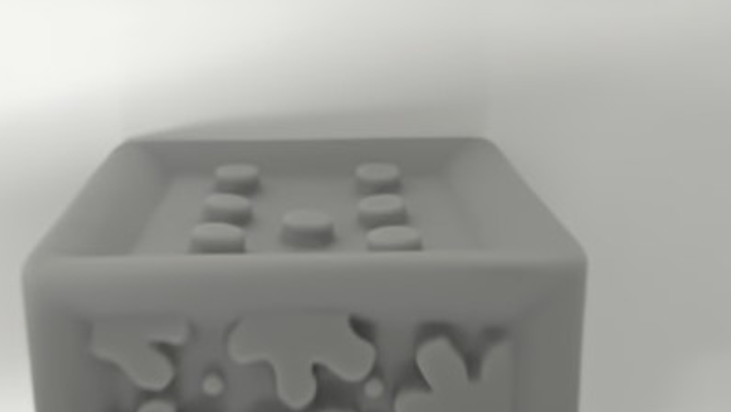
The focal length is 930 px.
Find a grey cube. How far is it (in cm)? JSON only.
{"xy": [305, 346], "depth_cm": 9.3}
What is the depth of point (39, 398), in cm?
9.4
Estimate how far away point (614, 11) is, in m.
0.133
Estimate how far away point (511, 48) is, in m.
0.135
